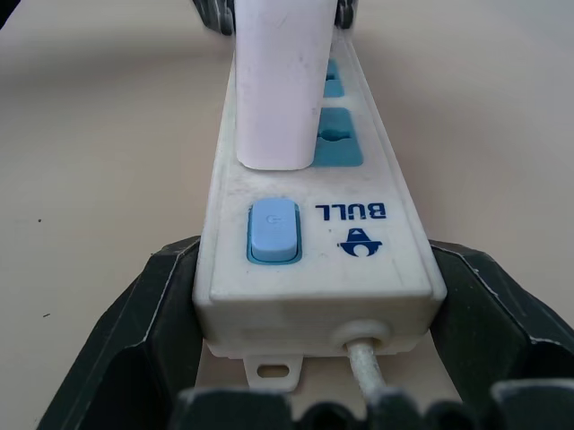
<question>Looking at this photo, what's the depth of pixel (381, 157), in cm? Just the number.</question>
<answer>10.3</answer>
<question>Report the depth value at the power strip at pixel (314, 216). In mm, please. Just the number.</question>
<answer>88</answer>
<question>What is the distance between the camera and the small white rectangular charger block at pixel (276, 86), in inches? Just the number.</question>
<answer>3.2</answer>
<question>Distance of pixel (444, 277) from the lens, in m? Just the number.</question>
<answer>0.079</answer>
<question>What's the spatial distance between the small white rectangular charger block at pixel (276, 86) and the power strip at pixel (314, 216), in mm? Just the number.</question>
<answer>32</answer>
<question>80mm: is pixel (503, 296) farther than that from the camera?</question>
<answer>no</answer>
